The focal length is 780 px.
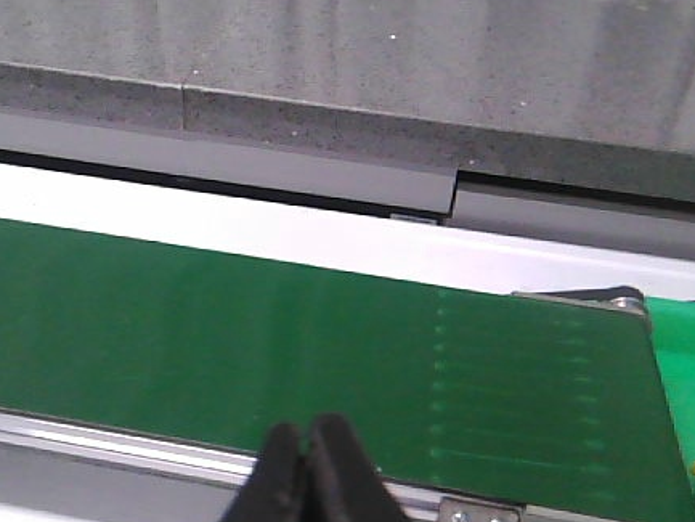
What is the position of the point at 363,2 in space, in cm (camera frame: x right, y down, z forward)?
(1.5, -25.5, 78.0)

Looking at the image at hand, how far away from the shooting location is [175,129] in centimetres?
61.9

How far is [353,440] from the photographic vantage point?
0.10 metres

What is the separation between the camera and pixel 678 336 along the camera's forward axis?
53.1 centimetres

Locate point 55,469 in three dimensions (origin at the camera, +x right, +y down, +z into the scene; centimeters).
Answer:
(-16.2, 11.6, 43.0)

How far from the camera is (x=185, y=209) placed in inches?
24.84

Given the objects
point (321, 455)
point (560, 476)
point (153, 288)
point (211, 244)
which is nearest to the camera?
point (321, 455)

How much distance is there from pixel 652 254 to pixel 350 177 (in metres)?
0.24

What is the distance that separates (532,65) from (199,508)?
0.46 meters

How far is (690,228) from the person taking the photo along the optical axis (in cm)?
61.4

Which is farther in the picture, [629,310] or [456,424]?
[629,310]

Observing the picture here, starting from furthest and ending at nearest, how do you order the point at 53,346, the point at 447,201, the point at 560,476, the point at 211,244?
the point at 447,201 > the point at 211,244 > the point at 53,346 > the point at 560,476

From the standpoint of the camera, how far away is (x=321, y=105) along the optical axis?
1.941 ft

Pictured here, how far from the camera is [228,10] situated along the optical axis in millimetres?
738

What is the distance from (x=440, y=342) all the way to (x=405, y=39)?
373 millimetres

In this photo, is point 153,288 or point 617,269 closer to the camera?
point 153,288

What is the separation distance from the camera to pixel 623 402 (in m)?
0.41

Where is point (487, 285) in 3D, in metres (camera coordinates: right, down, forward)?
(0.102, 0.018, 0.581)

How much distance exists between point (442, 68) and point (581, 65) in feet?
0.41

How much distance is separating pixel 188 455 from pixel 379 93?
34.6 cm

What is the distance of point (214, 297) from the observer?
0.45 metres

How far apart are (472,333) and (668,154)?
0.24 meters

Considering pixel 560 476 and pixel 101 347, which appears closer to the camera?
pixel 560 476
